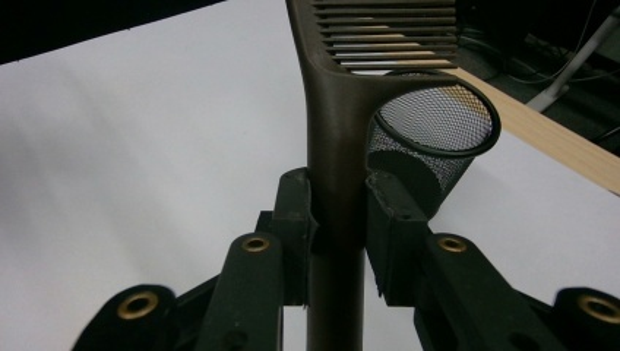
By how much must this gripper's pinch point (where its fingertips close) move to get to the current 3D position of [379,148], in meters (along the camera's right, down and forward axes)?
(0.039, -0.025, 0.107)

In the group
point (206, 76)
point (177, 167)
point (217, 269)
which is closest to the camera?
point (217, 269)

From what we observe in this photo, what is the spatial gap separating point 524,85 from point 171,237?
178.9 centimetres

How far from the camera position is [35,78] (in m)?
0.347

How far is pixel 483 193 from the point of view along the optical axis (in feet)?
0.974

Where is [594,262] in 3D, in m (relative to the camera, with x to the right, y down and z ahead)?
(0.236, 0.073, 0.261)

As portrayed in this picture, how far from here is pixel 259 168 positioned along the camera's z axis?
297 millimetres

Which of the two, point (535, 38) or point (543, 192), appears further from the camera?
point (535, 38)

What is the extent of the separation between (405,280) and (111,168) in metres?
0.294

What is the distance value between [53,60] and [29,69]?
2.5cm

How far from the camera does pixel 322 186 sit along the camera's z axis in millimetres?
79

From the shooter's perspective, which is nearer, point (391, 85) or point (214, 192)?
point (391, 85)

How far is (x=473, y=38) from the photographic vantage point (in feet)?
5.769

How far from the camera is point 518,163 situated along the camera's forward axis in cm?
32.4

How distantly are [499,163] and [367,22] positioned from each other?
11.97 inches

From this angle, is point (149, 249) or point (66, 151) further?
point (66, 151)

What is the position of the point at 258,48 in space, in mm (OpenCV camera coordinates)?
(-67, -164, 414)

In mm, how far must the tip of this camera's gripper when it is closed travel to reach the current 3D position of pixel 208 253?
167

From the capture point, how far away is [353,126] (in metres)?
0.076

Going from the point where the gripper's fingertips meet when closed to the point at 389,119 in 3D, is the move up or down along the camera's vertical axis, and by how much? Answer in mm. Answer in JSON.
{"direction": "up", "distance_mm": 52}

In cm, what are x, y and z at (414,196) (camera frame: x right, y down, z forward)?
(7.8, 1.6, 23.5)

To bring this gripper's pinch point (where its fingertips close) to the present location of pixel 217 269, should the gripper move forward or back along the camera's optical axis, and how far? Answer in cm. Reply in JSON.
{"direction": "forward", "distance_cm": 12.5}

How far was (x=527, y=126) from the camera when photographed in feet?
1.283

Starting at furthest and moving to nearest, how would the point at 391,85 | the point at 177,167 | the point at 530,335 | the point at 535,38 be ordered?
the point at 535,38 > the point at 177,167 > the point at 391,85 > the point at 530,335

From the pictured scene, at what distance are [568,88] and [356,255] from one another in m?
1.814

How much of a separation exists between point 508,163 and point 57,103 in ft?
1.541

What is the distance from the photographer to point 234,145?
1.024ft
